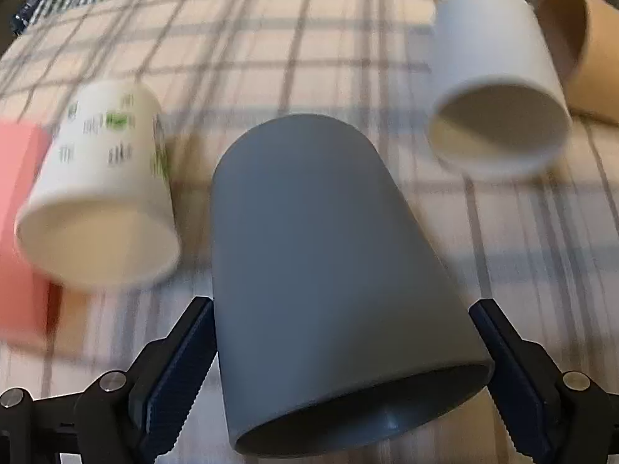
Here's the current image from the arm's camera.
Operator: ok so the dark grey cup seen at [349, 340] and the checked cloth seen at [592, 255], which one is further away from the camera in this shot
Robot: the checked cloth
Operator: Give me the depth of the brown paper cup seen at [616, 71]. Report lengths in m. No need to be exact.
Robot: 0.18 m
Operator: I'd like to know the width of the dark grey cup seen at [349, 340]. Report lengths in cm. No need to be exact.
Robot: 6 cm
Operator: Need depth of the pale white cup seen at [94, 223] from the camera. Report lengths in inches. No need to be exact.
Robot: 6 in
